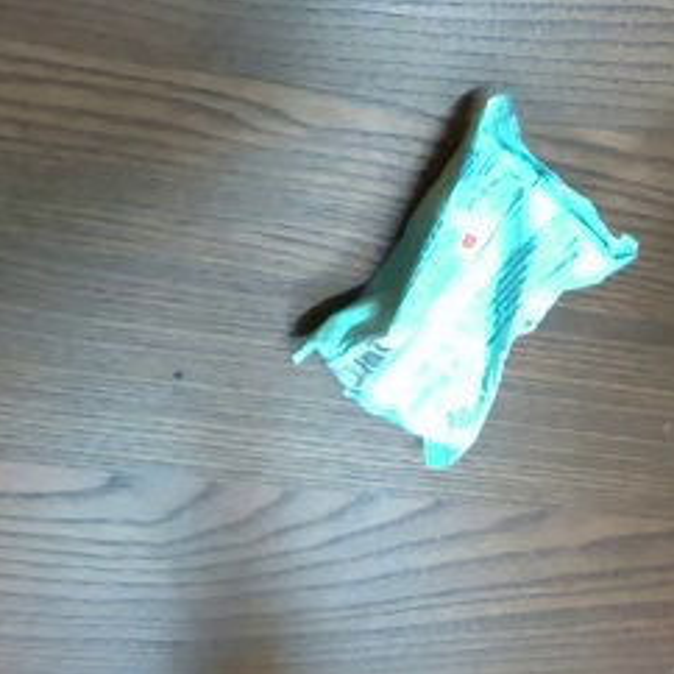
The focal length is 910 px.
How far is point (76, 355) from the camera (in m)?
0.340
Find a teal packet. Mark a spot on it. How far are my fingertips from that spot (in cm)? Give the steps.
Where the fingertips would meet: pixel (344, 532), depth ≈ 9.5 cm
Teal packet: pixel (508, 240), depth ≈ 31.2 cm
Ahead = object depth − fingertip depth = 31.2 − 9.5 = 21.7 cm
Right of the fingertips ≈ 5.4 cm
Down from the fingertips ≈ -2.4 cm
Distance = √(ahead² + right² + down²) = √(21.7² + 5.4² + (-2.4)²) = 22.5 cm
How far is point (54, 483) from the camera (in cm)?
35.5
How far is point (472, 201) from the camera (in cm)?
30.9
